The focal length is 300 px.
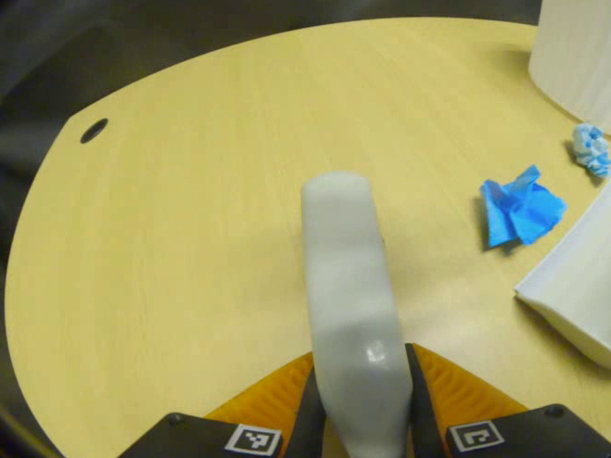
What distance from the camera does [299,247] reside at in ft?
0.65

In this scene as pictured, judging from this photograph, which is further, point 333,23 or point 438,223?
point 333,23

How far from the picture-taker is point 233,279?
0.20m

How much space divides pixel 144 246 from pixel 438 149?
0.861ft

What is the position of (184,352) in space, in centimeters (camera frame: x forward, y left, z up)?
(17.4, 8.5, -9.4)

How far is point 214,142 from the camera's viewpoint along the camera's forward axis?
0.27 metres

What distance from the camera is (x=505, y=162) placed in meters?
0.20

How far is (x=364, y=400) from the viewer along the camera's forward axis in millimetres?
98

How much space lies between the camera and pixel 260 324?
175 mm

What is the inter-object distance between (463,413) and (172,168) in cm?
30.1

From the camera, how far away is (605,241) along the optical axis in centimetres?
14.2

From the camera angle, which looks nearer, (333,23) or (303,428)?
(303,428)

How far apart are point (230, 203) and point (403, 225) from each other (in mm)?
132

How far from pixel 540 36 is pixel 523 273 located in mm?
322

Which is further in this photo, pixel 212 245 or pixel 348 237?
pixel 212 245

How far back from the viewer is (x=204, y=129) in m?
0.29

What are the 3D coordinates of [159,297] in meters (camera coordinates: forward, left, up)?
(0.199, 0.111, -0.057)

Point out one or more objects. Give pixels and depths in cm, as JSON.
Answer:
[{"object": "pale wad", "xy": [591, 149], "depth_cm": 15.5}, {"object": "wooden desktop", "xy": [185, 233], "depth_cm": 22.3}, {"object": "dark wad", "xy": [519, 209], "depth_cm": 15.1}, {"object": "small broom", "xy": [348, 288], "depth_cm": 12.4}]
